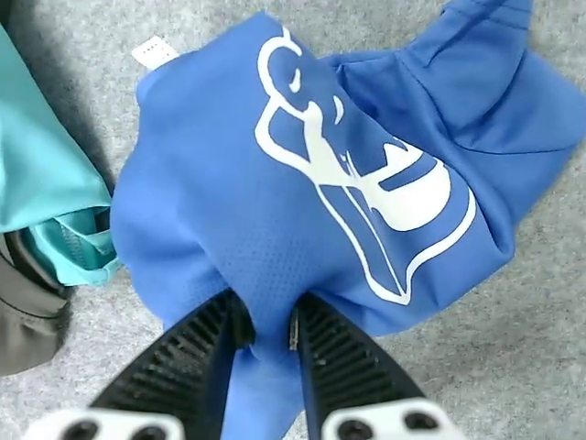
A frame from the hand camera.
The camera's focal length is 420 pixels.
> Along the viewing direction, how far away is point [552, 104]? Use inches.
approx. 8.0 in
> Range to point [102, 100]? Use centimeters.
approx. 23.5 cm
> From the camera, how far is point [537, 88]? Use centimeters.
approx. 20.1 cm
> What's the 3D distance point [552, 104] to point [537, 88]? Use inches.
approx. 0.4 in
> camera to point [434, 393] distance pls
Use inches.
approx. 10.5 in
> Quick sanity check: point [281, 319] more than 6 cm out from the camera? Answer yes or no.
yes
